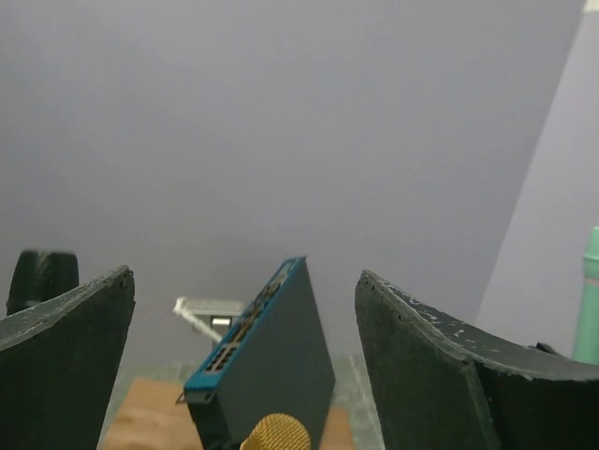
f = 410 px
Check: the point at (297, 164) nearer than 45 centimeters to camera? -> no
